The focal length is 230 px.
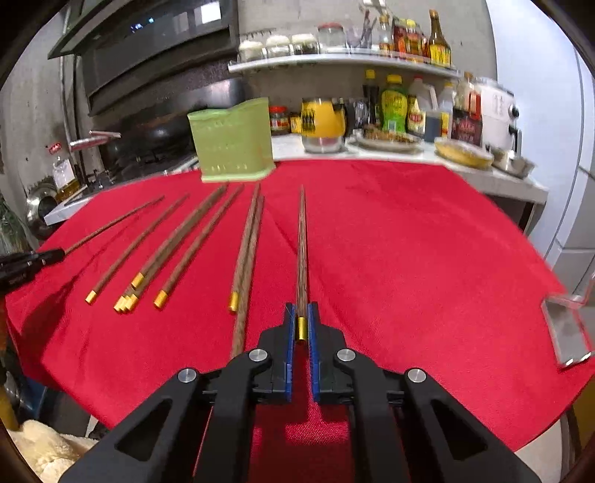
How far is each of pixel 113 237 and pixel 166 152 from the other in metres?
0.517

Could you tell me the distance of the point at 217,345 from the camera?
0.135m

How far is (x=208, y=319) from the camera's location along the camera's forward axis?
0.500ft

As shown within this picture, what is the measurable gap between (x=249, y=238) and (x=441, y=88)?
34.37 inches

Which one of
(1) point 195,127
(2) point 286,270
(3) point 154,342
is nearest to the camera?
(3) point 154,342

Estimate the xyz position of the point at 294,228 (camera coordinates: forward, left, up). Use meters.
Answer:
(0.239, 0.006, 0.027)

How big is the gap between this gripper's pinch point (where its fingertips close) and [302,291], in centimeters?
3.2

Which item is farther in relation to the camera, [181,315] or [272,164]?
[272,164]

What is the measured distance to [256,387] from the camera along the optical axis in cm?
6.2

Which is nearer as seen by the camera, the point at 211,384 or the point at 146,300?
the point at 211,384

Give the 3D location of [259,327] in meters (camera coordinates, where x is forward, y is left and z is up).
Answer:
(0.147, 0.027, -0.049)

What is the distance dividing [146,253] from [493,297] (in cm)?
35.8

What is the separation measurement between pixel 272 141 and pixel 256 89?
27.6 cm

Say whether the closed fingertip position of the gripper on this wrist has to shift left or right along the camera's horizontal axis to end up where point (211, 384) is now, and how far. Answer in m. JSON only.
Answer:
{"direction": "left", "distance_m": 0.030}

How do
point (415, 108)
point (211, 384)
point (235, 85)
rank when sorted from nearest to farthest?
1. point (211, 384)
2. point (415, 108)
3. point (235, 85)

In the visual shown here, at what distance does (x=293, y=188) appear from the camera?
32.1 cm

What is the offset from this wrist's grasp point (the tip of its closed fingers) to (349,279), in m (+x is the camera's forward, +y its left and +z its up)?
(0.047, -0.037, 0.016)

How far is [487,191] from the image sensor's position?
0.435 meters

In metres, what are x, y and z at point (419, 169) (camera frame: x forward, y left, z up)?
(0.376, -0.228, 0.163)

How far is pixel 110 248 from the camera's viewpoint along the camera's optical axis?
0.244m

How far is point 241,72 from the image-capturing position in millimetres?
605

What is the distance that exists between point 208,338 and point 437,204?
30.6 centimetres

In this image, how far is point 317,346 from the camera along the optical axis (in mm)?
82

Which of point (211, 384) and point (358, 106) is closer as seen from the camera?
point (211, 384)

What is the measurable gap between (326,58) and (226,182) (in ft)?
1.790

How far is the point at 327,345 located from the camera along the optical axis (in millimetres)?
82

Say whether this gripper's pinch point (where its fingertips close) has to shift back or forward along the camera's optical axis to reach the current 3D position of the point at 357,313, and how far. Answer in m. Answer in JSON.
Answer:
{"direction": "forward", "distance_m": 0.021}
